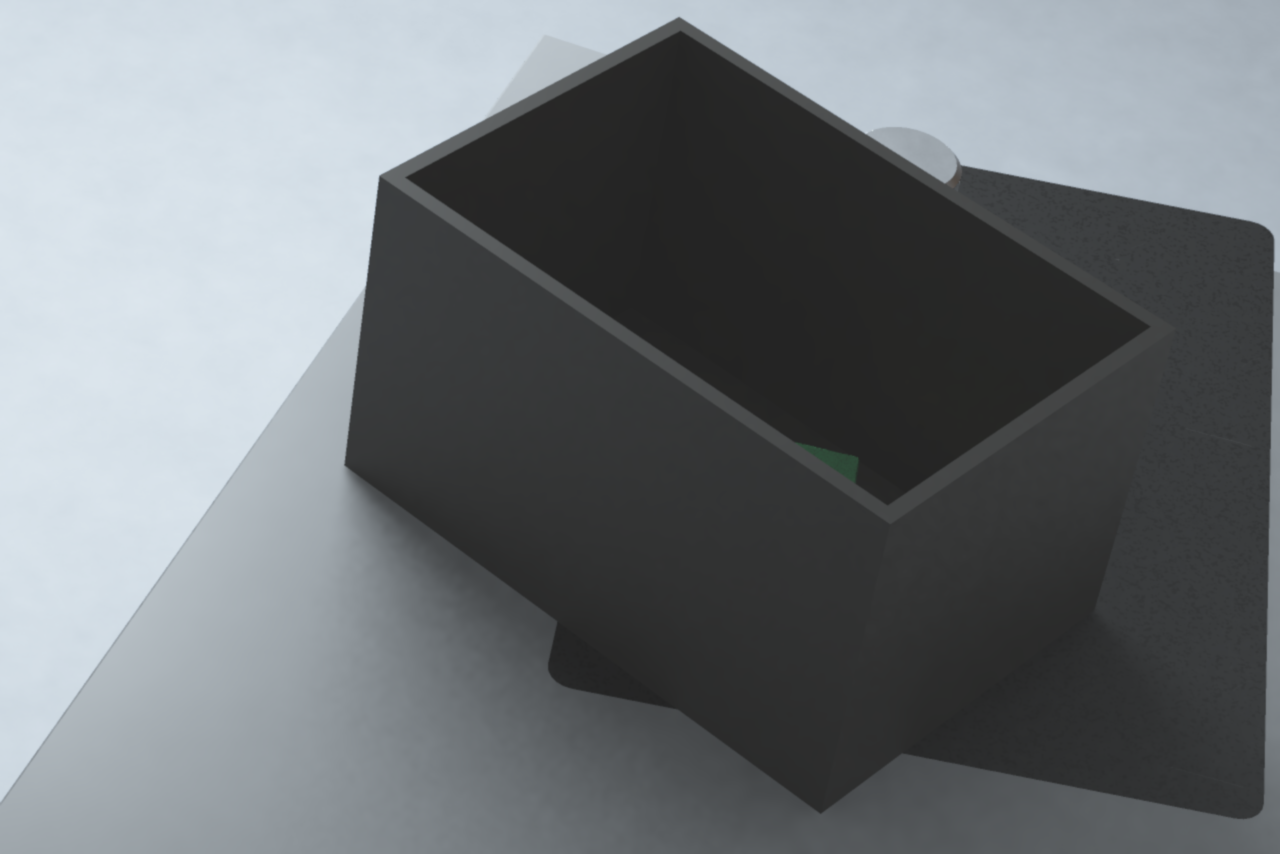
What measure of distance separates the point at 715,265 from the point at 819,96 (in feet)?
4.577

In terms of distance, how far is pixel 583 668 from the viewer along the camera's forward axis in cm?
230.5

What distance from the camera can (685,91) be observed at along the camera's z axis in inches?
96.13

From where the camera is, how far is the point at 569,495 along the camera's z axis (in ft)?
7.464

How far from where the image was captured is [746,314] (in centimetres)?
248.9

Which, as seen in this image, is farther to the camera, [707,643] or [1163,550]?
[1163,550]

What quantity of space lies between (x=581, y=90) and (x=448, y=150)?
113 mm

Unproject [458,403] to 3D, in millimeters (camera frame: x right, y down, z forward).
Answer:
(-105, -14, 2309)

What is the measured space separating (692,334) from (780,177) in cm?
15.6

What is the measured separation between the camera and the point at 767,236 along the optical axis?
244.7 centimetres

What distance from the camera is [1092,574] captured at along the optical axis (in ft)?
7.778

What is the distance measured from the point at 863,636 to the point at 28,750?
42.74 inches

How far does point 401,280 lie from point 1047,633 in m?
0.436

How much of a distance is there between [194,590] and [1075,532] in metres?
0.511

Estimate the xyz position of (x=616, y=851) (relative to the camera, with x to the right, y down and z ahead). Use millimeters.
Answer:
(-13, 234, 2199)

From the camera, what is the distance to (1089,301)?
228.7cm

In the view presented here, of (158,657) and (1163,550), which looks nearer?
(158,657)

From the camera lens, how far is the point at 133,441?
3.343m

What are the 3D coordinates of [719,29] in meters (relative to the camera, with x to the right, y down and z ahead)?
(0.078, -0.390, 3.925)

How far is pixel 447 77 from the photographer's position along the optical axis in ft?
12.469

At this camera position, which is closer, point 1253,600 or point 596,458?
point 596,458
